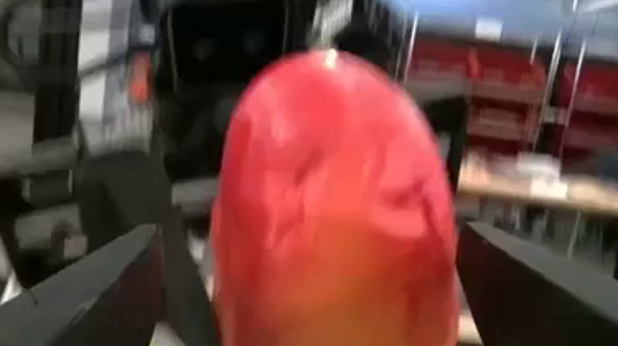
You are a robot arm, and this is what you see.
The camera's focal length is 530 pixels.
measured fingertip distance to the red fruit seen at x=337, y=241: 0.6 inches
